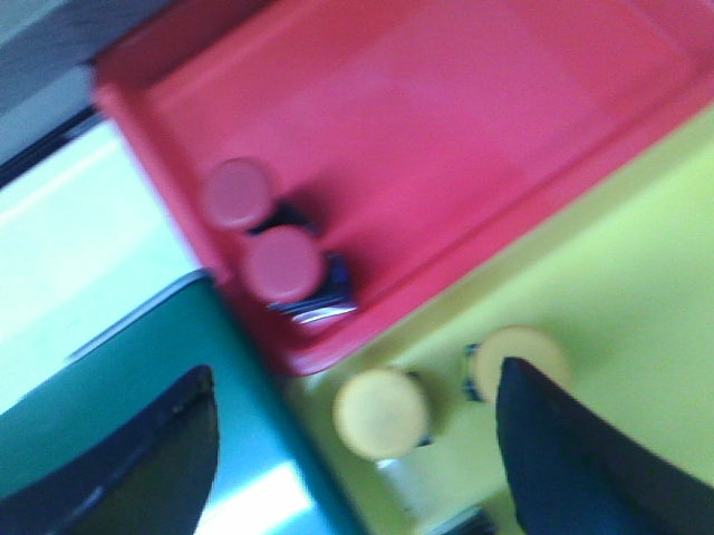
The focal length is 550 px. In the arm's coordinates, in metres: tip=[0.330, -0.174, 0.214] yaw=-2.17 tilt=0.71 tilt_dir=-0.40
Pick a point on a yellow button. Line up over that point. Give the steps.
Yellow button: at (380, 411)
Spot straight below the gripper: (416, 423)
Offset right in the picture ≈ -0.014 m
Offset up in the picture ≈ 0.005 m
Picture right, in the arm's axes = (cos(yaw), sin(yaw)) = (cos(-2.17), sin(-2.17)) = (-0.564, -0.826)
Picture up, in the arm's axes = (-sin(yaw), cos(yaw)) = (0.826, -0.564)
Move = offset right × picture right + offset up × picture up = -0.014 × (-0.564, -0.826) + 0.005 × (0.826, -0.564) = (0.012, 0.009) m
Goal = tip + move = (0.330, -0.174) + (0.012, 0.009) = (0.342, -0.165) m
Length of the move = √(0.012² + 0.009²) = 0.015 m
Lined up already (within 0.02 m)? 0.015 < 0.02, so yes
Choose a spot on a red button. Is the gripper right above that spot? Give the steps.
Red button: at (283, 268)
Spot straight below the gripper: (416, 423)
Offset right in the picture ≈ -0.057 m
Offset up in the picture ≈ 0.069 m
Picture right, in the arm's axes = (cos(yaw), sin(yaw)) = (cos(-2.17), sin(-2.17)) = (-0.564, -0.826)
Picture up, in the arm's axes = (-sin(yaw), cos(yaw)) = (0.826, -0.564)
Move = offset right × picture right + offset up × picture up = -0.057 × (-0.564, -0.826) + 0.069 × (0.826, -0.564) = (0.089, 0.008) m
Goal = tip + move = (0.330, -0.174) + (0.089, 0.008) = (0.419, -0.166) m
Length of the move = √(0.089² + 0.008²) = 0.089 m
Lined up (within 0.02 m)? 0.089 ≥ 0.02, so no
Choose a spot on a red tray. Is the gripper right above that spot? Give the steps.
Red tray: at (430, 127)
Spot straight below the gripper: (416, 423)
Offset right in the picture ≈ 0.013 m
Offset up in the picture ≈ 0.177 m
Picture right, in the arm's axes = (cos(yaw), sin(yaw)) = (cos(-2.17), sin(-2.17)) = (-0.564, -0.826)
Picture up, in the arm's axes = (-sin(yaw), cos(yaw)) = (0.826, -0.564)
Move = offset right × picture right + offset up × picture up = 0.013 × (-0.564, -0.826) + 0.177 × (0.826, -0.564) = (0.139, -0.111) m
Goal = tip + move = (0.330, -0.174) + (0.139, -0.111) = (0.469, -0.285) m
Length of the move = √(0.139² + (-0.111)²) = 0.178 m
Lined up (within 0.02 m)? 0.178 ≥ 0.02, so no
